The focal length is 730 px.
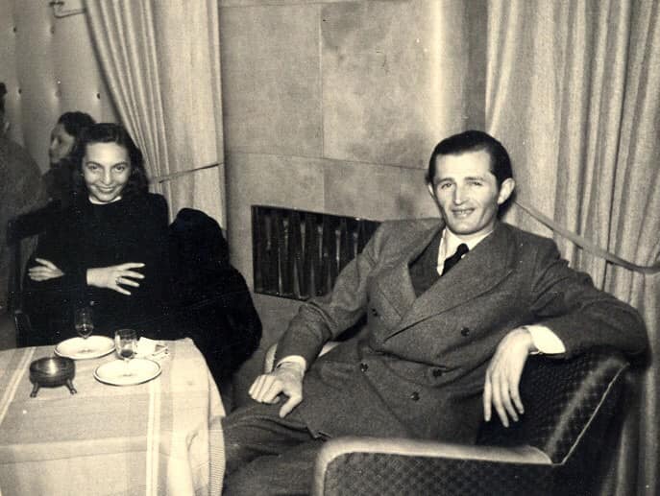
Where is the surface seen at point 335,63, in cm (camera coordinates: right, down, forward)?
(3, -81, 322)

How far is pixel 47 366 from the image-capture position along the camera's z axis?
2.05m

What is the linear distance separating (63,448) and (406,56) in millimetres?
2002

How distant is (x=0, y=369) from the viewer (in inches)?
86.7

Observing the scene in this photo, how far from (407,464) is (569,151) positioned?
1337 millimetres

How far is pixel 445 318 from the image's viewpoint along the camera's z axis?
2.27m

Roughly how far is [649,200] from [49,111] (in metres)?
3.46

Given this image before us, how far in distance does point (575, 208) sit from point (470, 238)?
498 millimetres

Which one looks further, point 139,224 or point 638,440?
point 139,224

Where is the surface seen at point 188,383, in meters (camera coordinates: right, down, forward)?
(-0.41, 0.39, 2.10)

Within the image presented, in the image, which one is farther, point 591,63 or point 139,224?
point 139,224

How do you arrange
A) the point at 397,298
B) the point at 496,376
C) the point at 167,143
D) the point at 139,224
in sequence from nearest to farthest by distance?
1. the point at 496,376
2. the point at 397,298
3. the point at 139,224
4. the point at 167,143

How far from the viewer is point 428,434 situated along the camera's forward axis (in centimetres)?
222

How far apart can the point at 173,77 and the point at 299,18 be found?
0.78 metres

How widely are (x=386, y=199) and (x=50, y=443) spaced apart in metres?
1.83

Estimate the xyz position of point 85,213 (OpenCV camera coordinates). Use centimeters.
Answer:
(-106, -15, 316)

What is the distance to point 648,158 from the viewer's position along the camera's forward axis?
2430 mm

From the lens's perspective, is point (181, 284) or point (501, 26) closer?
point (501, 26)

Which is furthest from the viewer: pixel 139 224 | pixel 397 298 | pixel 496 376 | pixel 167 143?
pixel 167 143

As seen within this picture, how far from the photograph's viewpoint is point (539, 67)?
2.64 m

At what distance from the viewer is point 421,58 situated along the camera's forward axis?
294 cm

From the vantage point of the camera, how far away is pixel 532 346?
2021 mm

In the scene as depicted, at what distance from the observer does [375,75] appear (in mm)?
3094
